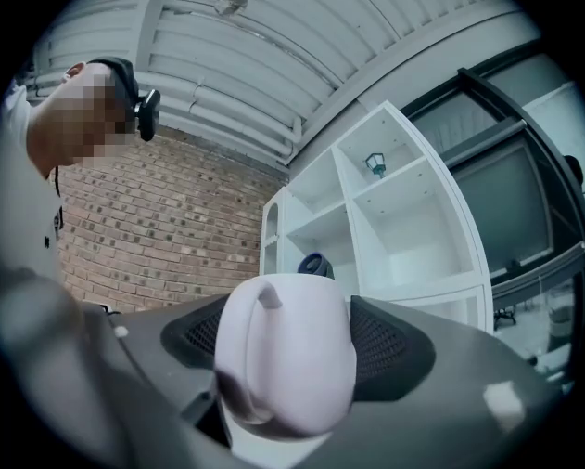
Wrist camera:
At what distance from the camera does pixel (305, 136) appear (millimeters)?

~1270mm

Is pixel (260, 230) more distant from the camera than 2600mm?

No

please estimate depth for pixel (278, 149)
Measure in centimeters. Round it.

~123cm

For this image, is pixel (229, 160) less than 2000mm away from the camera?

Yes

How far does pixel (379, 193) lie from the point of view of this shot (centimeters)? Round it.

~41cm

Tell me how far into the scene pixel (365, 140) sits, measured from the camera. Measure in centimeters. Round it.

~51cm

